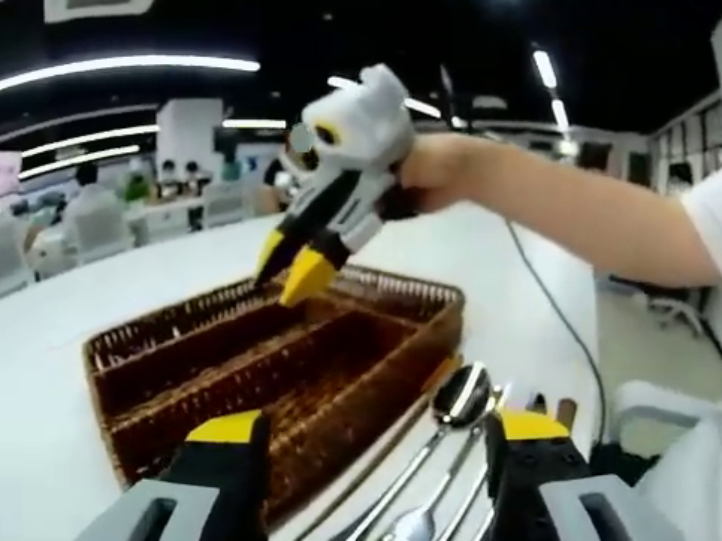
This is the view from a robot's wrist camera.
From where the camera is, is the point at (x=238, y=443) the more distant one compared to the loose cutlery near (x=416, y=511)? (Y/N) N
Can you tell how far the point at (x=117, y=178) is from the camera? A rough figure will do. ~107 in
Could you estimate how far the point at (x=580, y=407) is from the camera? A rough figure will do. ~8 in
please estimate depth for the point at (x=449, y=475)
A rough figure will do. ~6 in
